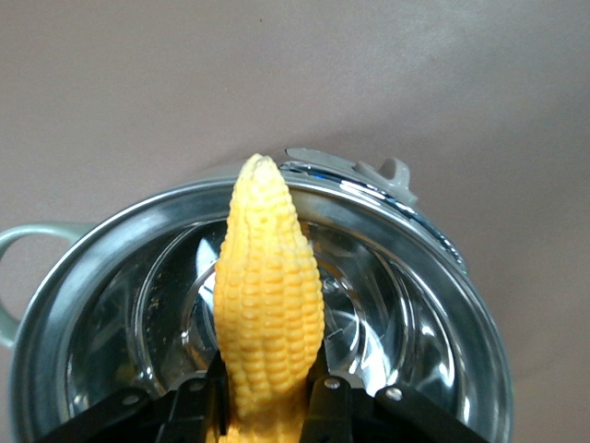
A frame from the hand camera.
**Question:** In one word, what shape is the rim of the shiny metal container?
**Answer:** Round

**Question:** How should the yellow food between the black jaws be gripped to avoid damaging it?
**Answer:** Firmly but gently, without crushing it

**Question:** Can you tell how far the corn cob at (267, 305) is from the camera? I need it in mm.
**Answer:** 122 millimeters, roughly.

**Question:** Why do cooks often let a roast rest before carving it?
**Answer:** Resting helps the meat keep more of its juices when it is cut.

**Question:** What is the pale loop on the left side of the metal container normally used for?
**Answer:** Lifting or carrying the container

